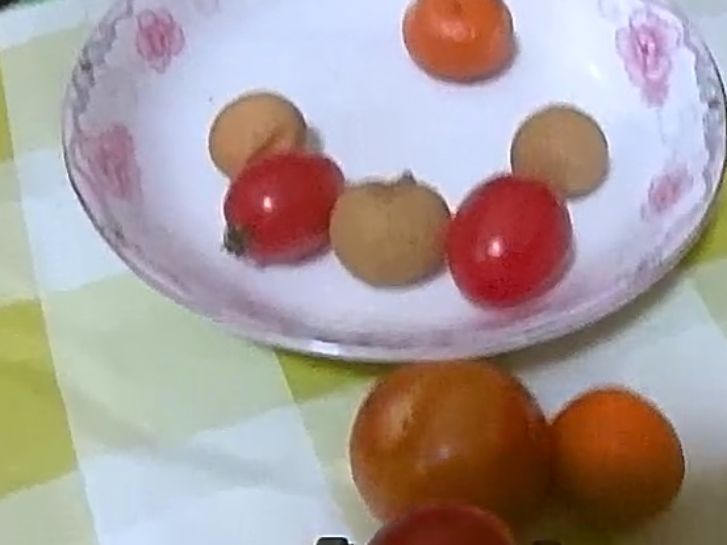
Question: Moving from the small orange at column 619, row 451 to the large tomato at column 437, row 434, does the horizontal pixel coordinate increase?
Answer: No

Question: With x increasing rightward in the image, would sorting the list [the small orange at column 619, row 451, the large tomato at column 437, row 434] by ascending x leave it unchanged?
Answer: No

